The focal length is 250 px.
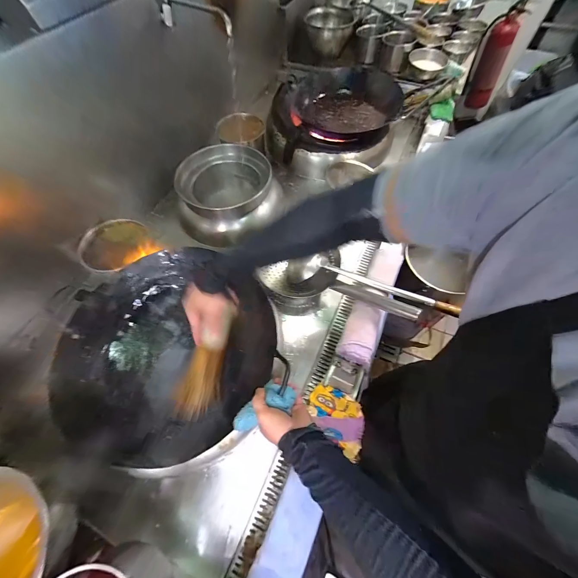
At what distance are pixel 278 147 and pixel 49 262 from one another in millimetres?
919

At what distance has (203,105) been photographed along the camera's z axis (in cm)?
98.2

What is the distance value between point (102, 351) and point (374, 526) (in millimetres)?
588

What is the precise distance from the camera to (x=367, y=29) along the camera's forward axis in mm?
1305

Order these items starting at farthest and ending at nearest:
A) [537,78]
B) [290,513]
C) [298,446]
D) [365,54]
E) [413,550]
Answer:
[365,54]
[537,78]
[290,513]
[298,446]
[413,550]

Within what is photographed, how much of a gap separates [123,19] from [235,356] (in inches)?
40.28

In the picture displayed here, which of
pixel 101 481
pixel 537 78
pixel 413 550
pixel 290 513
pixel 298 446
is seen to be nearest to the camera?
pixel 413 550

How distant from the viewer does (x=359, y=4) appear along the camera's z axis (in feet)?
4.57

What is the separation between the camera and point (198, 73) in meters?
0.87

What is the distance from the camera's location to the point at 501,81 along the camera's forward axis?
1.68m

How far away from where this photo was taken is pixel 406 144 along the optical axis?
1.16 m

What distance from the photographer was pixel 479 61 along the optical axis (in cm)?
146.1

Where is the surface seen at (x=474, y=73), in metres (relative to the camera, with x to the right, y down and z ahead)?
(1.140, -1.322, 1.526)

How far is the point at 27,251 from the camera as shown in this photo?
772 millimetres

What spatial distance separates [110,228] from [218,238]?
1.067ft

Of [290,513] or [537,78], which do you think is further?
[537,78]

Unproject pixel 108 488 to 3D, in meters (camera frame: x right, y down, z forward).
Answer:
(-0.400, 0.443, 0.550)

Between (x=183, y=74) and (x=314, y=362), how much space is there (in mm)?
1071

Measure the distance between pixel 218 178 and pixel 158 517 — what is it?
3.311 ft

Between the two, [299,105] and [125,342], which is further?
[299,105]

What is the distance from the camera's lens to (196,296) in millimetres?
414

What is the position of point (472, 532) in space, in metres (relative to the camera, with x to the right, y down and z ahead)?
(0.301, 0.401, 0.408)

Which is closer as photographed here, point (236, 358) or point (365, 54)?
point (236, 358)
